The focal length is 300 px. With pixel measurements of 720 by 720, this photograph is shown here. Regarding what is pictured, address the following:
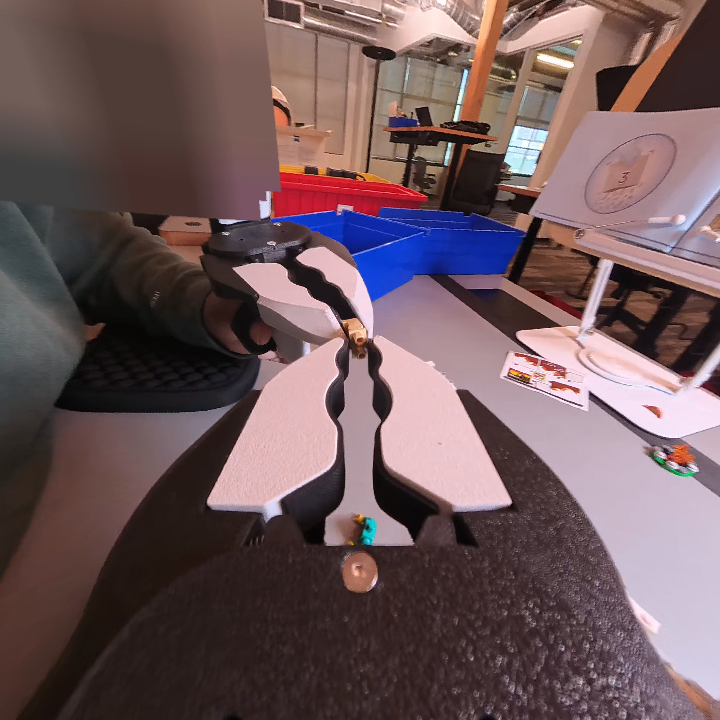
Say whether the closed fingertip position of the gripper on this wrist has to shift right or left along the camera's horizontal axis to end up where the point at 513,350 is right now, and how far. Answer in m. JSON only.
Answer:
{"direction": "right", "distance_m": 0.227}

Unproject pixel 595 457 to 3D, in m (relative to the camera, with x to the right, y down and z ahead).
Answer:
(0.227, 0.094, 0.291)

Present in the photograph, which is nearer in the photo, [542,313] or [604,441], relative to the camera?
[604,441]

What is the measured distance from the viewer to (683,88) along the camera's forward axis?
0.324 meters

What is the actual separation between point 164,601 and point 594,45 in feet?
18.921

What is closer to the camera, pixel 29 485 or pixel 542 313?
pixel 29 485

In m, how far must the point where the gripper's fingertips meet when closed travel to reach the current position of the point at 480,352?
0.332

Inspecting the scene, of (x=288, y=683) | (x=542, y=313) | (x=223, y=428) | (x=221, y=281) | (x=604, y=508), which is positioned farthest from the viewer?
(x=542, y=313)

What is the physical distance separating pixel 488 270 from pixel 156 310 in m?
0.685

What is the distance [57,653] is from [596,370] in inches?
21.56

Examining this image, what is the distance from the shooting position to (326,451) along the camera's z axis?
0.075 m

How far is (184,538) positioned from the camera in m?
0.058

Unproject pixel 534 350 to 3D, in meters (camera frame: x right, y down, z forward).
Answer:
(0.255, -0.014, 0.441)

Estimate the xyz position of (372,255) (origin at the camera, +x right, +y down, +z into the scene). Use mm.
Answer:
(19, -153, 441)

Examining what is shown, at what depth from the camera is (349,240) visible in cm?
68.6

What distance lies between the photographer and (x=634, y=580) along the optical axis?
8.02 inches

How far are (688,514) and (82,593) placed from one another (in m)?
0.434

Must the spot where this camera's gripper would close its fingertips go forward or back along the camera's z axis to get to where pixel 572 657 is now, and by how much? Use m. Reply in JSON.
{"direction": "back", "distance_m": 0.103}

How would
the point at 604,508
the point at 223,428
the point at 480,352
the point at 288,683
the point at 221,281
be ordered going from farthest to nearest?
1. the point at 480,352
2. the point at 604,508
3. the point at 221,281
4. the point at 223,428
5. the point at 288,683

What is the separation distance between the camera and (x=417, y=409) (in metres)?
0.088

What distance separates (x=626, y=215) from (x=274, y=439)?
45.8 cm

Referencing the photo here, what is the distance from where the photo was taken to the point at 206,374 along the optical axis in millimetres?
299

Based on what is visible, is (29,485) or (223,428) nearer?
(223,428)

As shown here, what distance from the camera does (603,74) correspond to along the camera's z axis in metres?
1.438

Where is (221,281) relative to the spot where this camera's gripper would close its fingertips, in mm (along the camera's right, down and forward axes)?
(-78, -36, 27)

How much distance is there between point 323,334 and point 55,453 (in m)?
0.250

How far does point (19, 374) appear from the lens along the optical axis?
0.193 meters
